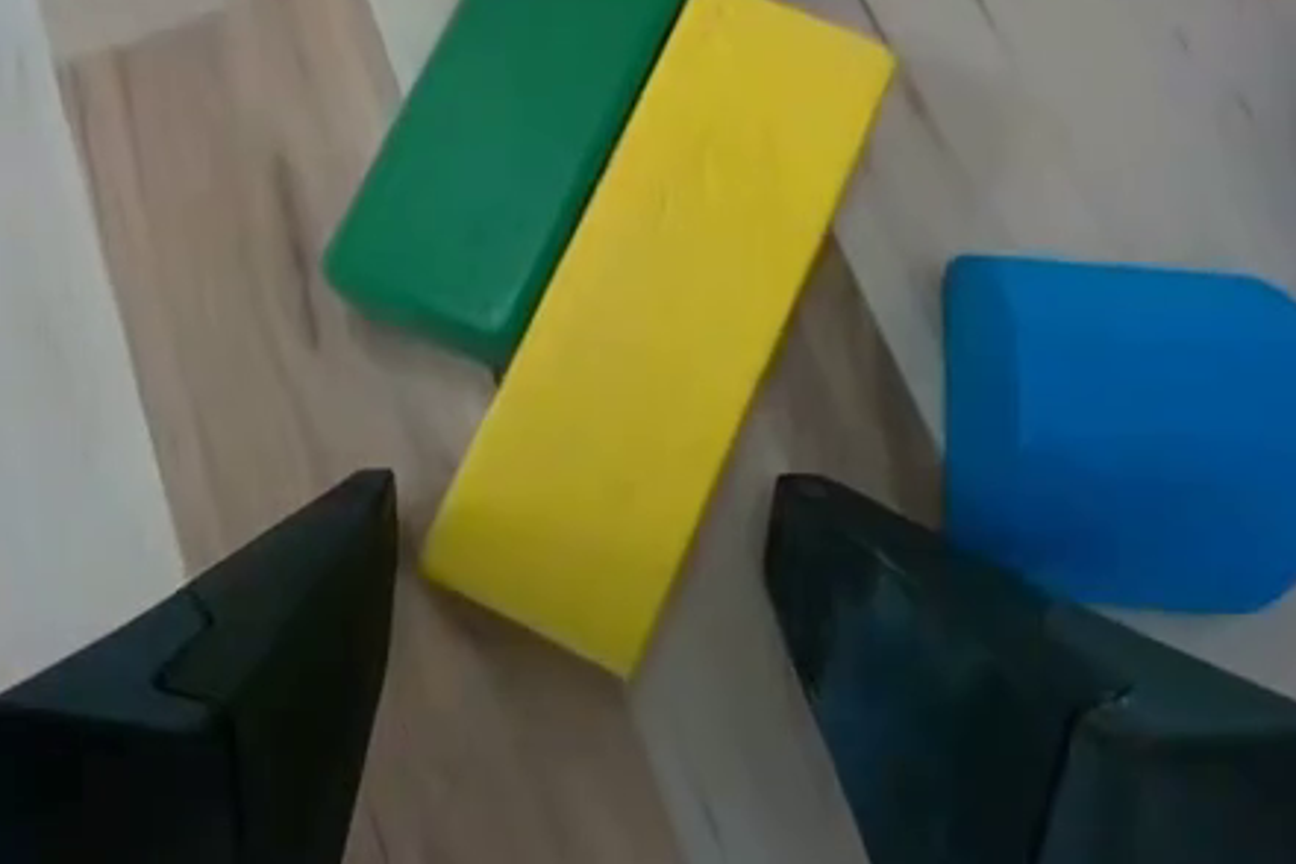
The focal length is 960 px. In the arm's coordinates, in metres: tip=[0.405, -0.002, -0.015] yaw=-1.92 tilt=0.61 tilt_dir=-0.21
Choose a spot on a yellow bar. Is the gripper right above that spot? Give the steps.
Yellow bar: pixel (662, 374)
Spot straight below the gripper: (599, 518)
Error right in the picture ≈ 0.007 m
Error up in the picture ≈ 0.013 m
Picture right, in the arm's axes = (cos(yaw), sin(yaw)) = (cos(-1.92), sin(-1.92)) = (-0.342, -0.940)
Picture up, in the arm's axes = (-sin(yaw), cos(yaw)) = (0.940, -0.342)
Move = error right * picture right + error up * picture up = 0.007 * (-0.342, -0.940) + 0.013 * (0.940, -0.342) = (0.010, -0.011) m
Goal = tip + move = (0.405, -0.002) + (0.010, -0.011) = (0.415, -0.013) m
Distance to move = sqrt(0.010^2 + (-0.011)^2) = 0.015 m
Lined up (within 0.02 m)? 0.015 < 0.02, so yes
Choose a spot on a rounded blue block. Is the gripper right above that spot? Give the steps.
Rounded blue block: pixel (1144, 424)
Spot straight below the gripper: (599, 518)
Error right in the picture ≈ 0.051 m
Error up in the picture ≈ 0.007 m
Picture right, in the arm's axes = (cos(yaw), sin(yaw)) = (cos(-1.92), sin(-1.92)) = (-0.342, -0.940)
Picture up, in the arm's axes = (-sin(yaw), cos(yaw)) = (0.940, -0.342)
Move = error right * picture right + error up * picture up = 0.051 * (-0.342, -0.940) + 0.007 * (0.940, -0.342) = (-0.011, -0.050) m
Goal = tip + move = (0.405, -0.002) + (-0.011, -0.050) = (0.394, -0.052) m
Distance to move = sqrt((-0.011)^2 + (-0.050)^2) = 0.051 m
Lined up (within 0.02 m)? 0.051 >= 0.02, so no
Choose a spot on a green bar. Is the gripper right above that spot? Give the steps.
Green bar: pixel (542, 80)
Spot straight below the gripper: (599, 518)
Error right in the picture ≈ -0.005 m
Error up in the picture ≈ 0.046 m
Picture right, in the arm's axes = (cos(yaw), sin(yaw)) = (cos(-1.92), sin(-1.92)) = (-0.342, -0.940)
Picture up, in the arm's axes = (-sin(yaw), cos(yaw)) = (0.940, -0.342)
Move = error right * picture right + error up * picture up = -0.005 * (-0.342, -0.940) + 0.046 * (0.940, -0.342) = (0.045, -0.011) m
Goal = tip + move = (0.405, -0.002) + (0.045, -0.011) = (0.450, -0.013) m
Distance to move = sqrt(0.045^2 + (-0.011)^2) = 0.046 m
Lined up (within 0.02 m)? 0.046 >= 0.02, so no
